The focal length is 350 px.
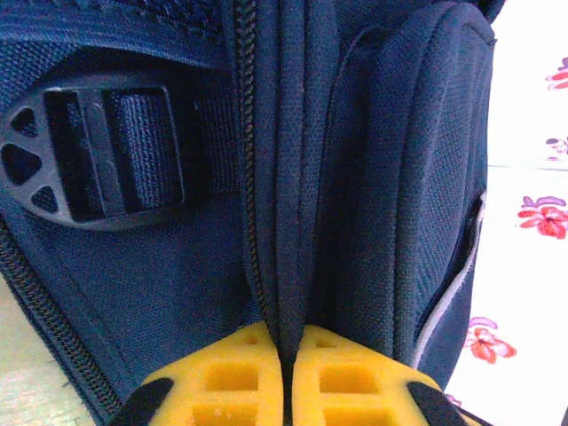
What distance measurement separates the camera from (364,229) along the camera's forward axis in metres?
0.09

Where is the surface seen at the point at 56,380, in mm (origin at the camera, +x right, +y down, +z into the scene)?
(-78, 57, 118)

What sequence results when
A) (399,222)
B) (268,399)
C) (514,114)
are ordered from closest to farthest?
(268,399) → (399,222) → (514,114)

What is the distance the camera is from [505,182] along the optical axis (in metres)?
0.73

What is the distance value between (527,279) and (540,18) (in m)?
0.49

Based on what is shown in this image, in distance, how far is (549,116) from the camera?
550mm

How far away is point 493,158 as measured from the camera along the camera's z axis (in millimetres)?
728

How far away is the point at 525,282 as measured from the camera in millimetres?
673

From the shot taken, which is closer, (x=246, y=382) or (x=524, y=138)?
(x=246, y=382)

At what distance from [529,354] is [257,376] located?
769 millimetres

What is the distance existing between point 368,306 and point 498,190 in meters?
0.78

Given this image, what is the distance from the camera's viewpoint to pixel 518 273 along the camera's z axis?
2.238 ft

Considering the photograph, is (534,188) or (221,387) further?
(534,188)

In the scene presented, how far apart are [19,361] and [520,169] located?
858mm

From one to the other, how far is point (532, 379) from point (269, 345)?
767 millimetres

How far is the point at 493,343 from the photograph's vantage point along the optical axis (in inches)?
26.44

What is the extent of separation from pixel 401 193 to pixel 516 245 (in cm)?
75.4

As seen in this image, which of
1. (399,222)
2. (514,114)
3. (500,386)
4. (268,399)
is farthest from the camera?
(500,386)

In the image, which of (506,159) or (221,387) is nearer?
(221,387)

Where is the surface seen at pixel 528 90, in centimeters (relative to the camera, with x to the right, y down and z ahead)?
(35.6, -17.7, 50.3)

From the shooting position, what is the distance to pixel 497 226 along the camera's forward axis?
721mm

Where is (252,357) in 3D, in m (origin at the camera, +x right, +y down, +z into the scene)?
(-0.007, 0.031, 0.075)

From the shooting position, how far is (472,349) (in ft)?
2.25
